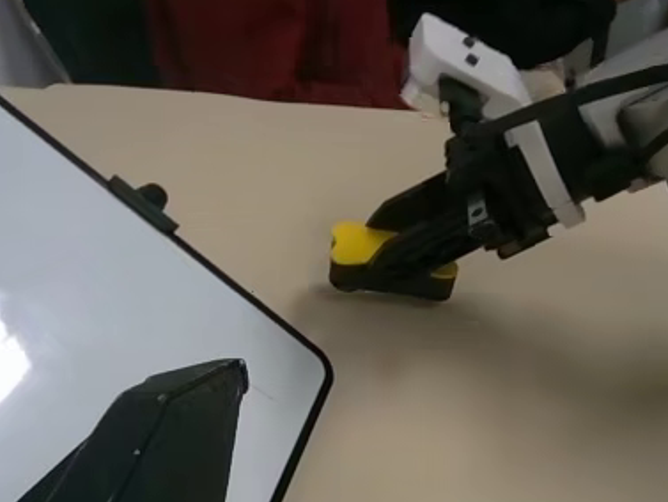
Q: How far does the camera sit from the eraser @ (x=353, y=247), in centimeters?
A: 38.0 cm
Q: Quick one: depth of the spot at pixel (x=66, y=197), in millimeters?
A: 285 mm
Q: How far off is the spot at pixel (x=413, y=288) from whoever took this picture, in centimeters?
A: 37.1 cm
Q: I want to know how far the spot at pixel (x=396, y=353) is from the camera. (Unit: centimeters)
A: 33.8 cm
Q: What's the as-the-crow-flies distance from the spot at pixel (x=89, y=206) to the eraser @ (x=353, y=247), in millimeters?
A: 140 mm
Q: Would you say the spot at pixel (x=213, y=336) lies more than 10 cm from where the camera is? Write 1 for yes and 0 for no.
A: 1
